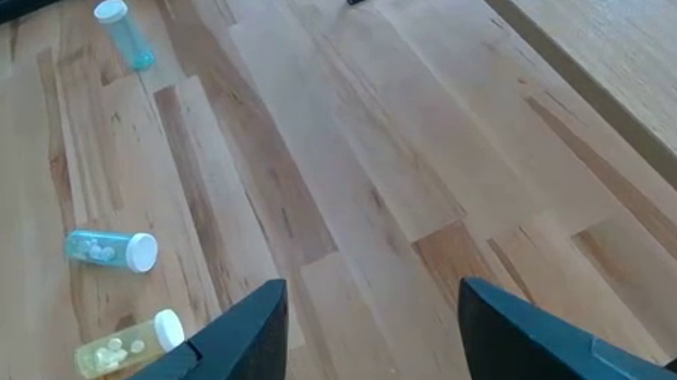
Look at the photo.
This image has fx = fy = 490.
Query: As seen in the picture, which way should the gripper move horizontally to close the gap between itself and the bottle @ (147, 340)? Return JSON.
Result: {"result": "left"}
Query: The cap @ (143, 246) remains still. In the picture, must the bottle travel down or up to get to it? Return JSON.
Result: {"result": "up"}
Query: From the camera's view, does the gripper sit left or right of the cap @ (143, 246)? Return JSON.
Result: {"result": "right"}
